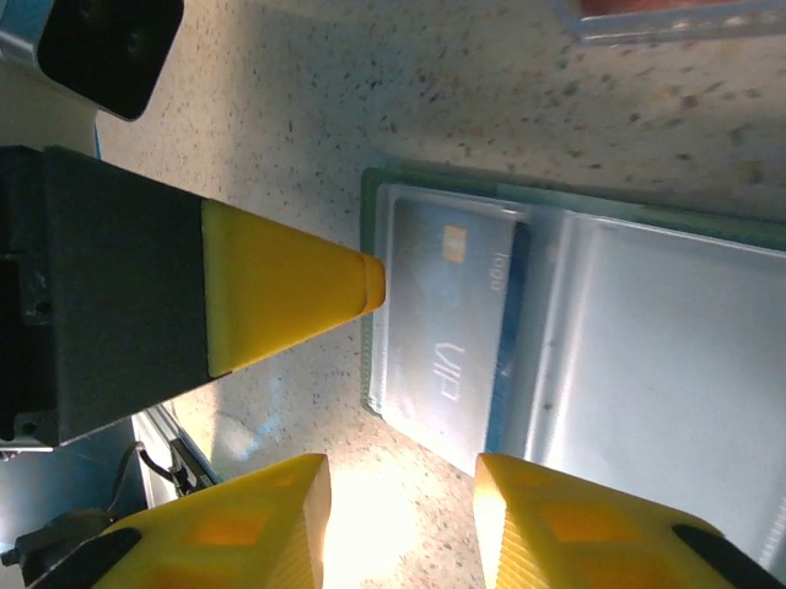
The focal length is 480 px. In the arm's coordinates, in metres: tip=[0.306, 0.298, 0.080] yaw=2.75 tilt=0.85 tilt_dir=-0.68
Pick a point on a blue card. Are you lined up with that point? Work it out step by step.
Blue card: pixel (448, 319)
Going straight down, the gripper lands at: (566, 385)
Error right in the picture ≈ -0.042 m
Error up in the picture ≈ 0.011 m
Picture right, in the arm's axes = (cos(yaw), sin(yaw)) = (cos(2.75), sin(2.75)) = (-0.924, 0.382)
Picture up, in the arm's axes = (-sin(yaw), cos(yaw)) = (-0.382, -0.924)
Move = error right · picture right + error up · picture up = -0.042 · (-0.924, 0.382) + 0.011 · (-0.382, -0.924) = (0.035, -0.026) m
New position = tip + move = (0.306, 0.298) + (0.035, -0.026) = (0.341, 0.272) m
Distance to move = √(0.035² + (-0.026)²) = 0.044 m
Lined up (within 0.02 m)? 0.044 ≥ 0.02, so no
